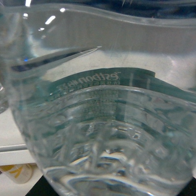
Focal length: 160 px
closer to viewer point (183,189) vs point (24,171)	Point (183,189).
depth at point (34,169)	20.9 inches.
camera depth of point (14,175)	18.3 inches.
